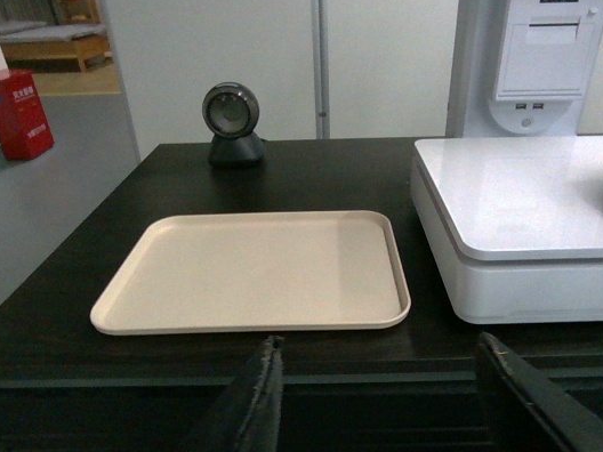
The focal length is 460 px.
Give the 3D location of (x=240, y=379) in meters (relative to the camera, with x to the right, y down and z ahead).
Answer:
(-0.011, 0.027, 0.082)

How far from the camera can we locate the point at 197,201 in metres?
0.679

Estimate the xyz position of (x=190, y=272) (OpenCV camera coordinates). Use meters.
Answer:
(-0.121, 0.051, 0.514)

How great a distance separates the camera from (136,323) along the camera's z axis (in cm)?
44.3

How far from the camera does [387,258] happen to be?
50.7 centimetres

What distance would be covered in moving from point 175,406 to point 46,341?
133mm

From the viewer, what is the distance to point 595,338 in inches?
14.70

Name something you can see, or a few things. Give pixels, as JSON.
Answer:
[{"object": "scale", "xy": [530, 203]}]

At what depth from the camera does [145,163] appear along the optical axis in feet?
2.704

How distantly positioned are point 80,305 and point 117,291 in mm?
36

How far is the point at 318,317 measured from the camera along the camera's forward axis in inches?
16.92

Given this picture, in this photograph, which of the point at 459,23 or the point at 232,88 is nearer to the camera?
the point at 459,23

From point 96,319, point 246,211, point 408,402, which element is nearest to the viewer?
point 408,402

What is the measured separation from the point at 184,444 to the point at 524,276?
0.353 metres

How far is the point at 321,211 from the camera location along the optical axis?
0.623 metres

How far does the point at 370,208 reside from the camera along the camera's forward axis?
0.619 meters

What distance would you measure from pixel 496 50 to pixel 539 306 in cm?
37.3

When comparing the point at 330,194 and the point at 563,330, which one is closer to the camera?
the point at 563,330
